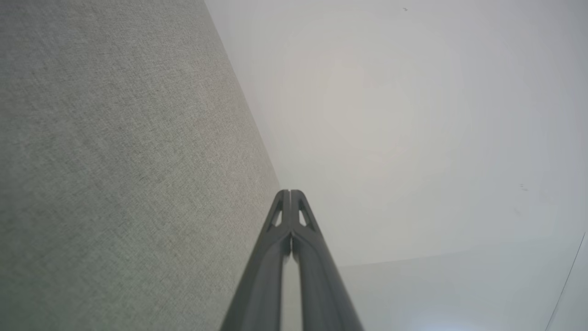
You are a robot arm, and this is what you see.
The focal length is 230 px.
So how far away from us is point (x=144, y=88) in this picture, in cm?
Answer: 18.4 cm
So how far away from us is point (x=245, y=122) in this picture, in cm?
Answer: 37.1 cm
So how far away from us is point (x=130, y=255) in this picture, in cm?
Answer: 14.3 cm
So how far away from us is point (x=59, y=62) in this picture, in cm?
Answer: 12.8 cm
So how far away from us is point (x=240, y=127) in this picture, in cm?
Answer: 33.8 cm
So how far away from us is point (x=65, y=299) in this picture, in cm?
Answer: 10.7 cm
